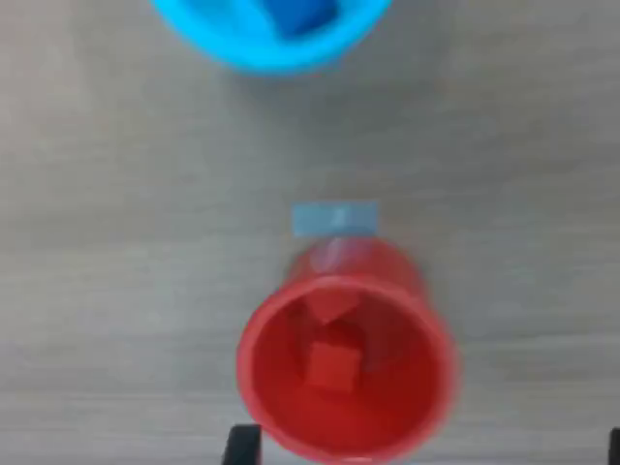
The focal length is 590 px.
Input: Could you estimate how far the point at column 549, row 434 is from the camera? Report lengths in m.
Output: About 0.348 metres.
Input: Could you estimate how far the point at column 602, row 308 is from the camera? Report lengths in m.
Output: About 0.315 metres.
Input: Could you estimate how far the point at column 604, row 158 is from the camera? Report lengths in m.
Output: About 0.286 metres.
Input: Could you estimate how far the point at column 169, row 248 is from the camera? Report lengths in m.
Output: About 0.329 metres.
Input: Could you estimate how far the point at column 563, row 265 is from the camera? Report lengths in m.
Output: About 0.309 metres.
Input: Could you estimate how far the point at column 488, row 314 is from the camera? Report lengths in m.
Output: About 0.324 metres.
